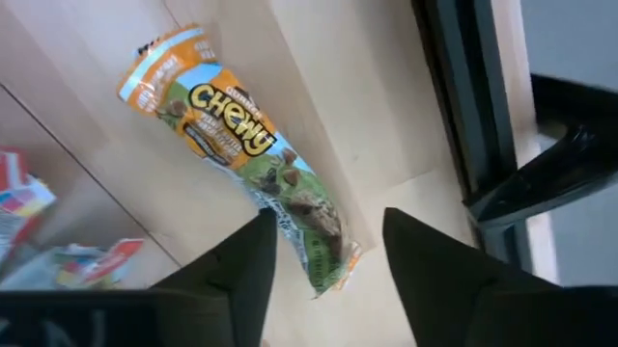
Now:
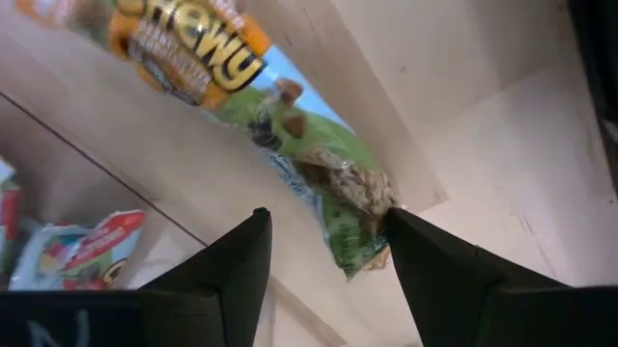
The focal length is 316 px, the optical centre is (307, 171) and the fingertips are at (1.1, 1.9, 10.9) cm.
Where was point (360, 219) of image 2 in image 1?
[330, 247]
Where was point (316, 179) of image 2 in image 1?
[300, 215]
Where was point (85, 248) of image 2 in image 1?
[97, 267]
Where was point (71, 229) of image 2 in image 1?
[90, 251]
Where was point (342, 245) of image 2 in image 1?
[316, 267]
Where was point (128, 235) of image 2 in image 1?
[127, 260]
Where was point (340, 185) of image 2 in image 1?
[319, 218]
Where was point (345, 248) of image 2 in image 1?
[318, 270]
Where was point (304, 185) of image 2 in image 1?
[291, 222]
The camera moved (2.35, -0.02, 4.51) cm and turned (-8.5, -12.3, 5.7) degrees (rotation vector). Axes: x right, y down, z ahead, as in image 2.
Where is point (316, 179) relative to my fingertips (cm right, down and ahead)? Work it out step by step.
Same point in image 1: (300, 215)
Lens distortion: small
Corrected for the turn = (300, 215) rotated by (8.5, 12.3, -5.7) degrees = (370, 165)
Shift in x = 370 - 316 = 54 px
Pixels from centre = 370 - 307 = 63 px
Depth = (focal length * move right - pixels from centre * move ahead) / shift = (316 * 2.35 - 63 * 4.51) / 54 = (742.6 - 284.13) / 54 = 458.47 / 54 = 8.5 cm
Right of the camera = (x - centre x) * depth / focal length = (316 - 307) * 8.5 / 316 = 0.2 cm
Down from the camera = (y - centre y) * depth / focal length = (179 - 171) * 8.5 / 316 = 0.2 cm
Offset = (right, down, depth) - fingertips = (0.2, 0.2, 8.5) - (1.1, 1.9, 10.9) = (-0.9, -1.7, -2.4) cm
Between the fingers? no
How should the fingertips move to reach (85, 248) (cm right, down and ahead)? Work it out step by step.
Same point in image 1: (97, 267)
Lens distortion: small
Corrected for the turn = (97, 267) rotated by (8.5, 12.3, -5.7) degrees = (196, 225)
Shift in x = 196 - 85 = 111 px
Pixels from centre = 196 - 307 = -111 px
Depth = (focal length * move right - pixels from centre * move ahead) / shift = (316 * 2.35 - (-111) * 4.51) / 111 = (742.6 - (-500.61)) / 111 = 1243.21 / 111 = 11.2 cm
Right of the camera = (x - centre x) * depth / focal length = (85 - 307) * 11.2 / 316 = -7.9 cm
Down from the camera = (y - centre y) * depth / focal length = (248 - 171) * 11.2 / 316 = 2.7 cm
Offset = (right, down, depth) - fingertips = (-7.9, 2.7, 11.2) - (1.1, 1.9, 10.9) = (-9.0, 0.8, 0.3) cm
Between the fingers? no
